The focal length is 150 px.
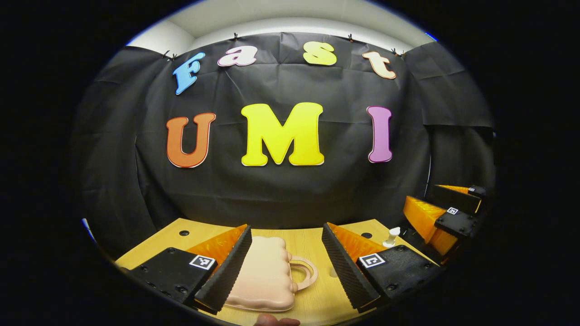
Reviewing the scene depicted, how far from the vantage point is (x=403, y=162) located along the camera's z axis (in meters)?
0.597

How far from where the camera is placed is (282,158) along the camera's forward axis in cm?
58.2

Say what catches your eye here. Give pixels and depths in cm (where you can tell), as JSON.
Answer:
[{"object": "wooden tabletop", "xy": [312, 242], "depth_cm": 47.7}, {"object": "closed pale peach suitcase", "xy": [264, 276]}]

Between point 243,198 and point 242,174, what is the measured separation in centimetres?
12.0

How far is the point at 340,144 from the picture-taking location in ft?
1.962

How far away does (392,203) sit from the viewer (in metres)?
0.621

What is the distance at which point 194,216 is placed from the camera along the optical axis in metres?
0.582

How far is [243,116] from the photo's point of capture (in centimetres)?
57.0

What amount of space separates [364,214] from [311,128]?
0.565m

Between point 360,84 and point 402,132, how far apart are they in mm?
370

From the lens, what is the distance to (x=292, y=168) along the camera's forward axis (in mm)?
596

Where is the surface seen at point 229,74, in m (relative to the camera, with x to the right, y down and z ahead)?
(-0.300, -0.519, 0.542)

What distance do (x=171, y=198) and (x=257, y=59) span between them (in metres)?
0.957

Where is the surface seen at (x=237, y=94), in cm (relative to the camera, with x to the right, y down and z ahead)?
(-23.8, -36.3, 55.7)

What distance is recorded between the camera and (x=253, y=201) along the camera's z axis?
1.961ft
